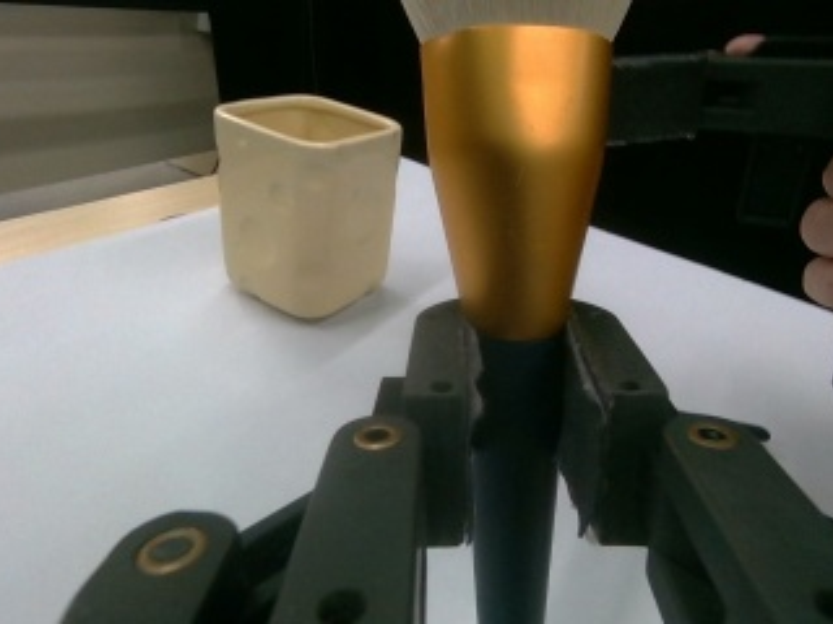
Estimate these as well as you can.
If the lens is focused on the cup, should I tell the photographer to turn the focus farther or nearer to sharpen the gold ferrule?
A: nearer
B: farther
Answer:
A
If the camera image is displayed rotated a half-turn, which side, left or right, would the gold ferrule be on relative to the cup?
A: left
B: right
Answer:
A
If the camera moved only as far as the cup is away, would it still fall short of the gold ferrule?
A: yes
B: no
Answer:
B
